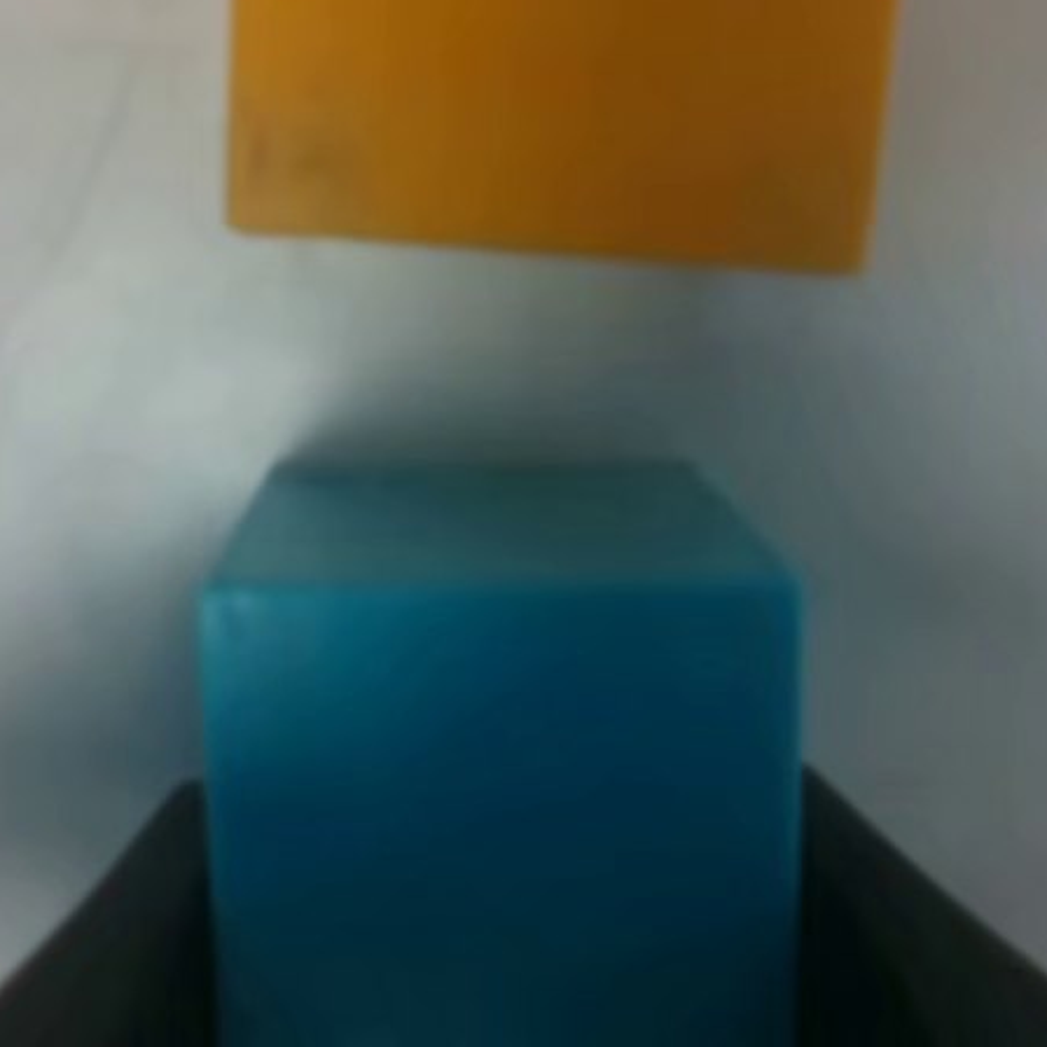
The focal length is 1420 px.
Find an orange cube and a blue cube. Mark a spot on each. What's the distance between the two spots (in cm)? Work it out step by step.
Orange cube: at (566, 89), depth ≈ 9.7 cm
Blue cube: at (498, 723), depth ≈ 9.4 cm
Difference in the image plane ≈ 4.3 cm
Depth difference = 9.7 - 9.4 = 0.3 cm
Distance = √(difference in the image plane² + depth difference²) = √(4.3² + 0.3²) = 4.3 cm
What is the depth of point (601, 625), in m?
0.093
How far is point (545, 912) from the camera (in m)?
0.097
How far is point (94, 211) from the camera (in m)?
0.119
